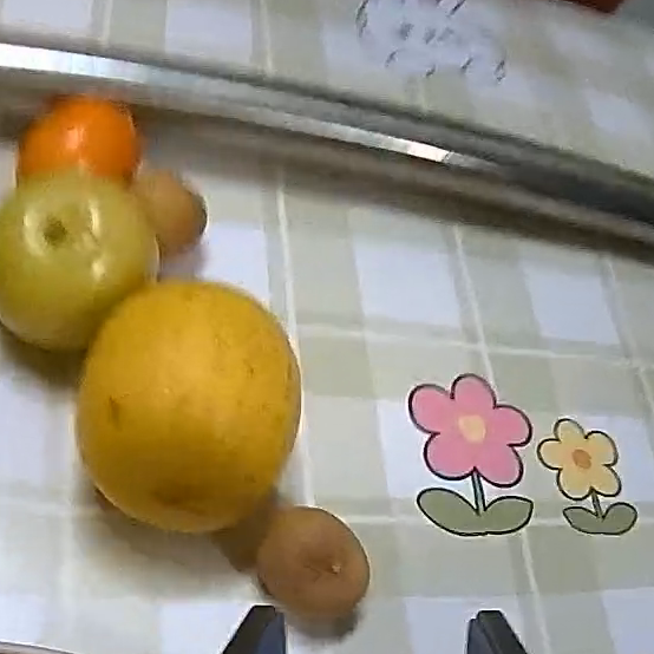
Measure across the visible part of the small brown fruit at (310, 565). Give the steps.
Physical size ≈ 2.9 cm
Edge pixels: (264, 531), (361, 602)
Apparent size = √((361 - 264)² + (602 - 531)²) = 120 px
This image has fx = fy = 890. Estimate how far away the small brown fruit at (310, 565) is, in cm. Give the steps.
Distance from the camera = focal length × physical size / apparent size = 890 × 2.9 / 120 = 21.5 cm
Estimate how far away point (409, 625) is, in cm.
23.3
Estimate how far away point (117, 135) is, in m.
0.24
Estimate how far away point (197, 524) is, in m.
0.20
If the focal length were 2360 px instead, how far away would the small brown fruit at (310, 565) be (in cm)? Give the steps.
Distance from the camera = focal length × physical size / apparent size = 2360 × 2.9 / 120 = 57.0 cm
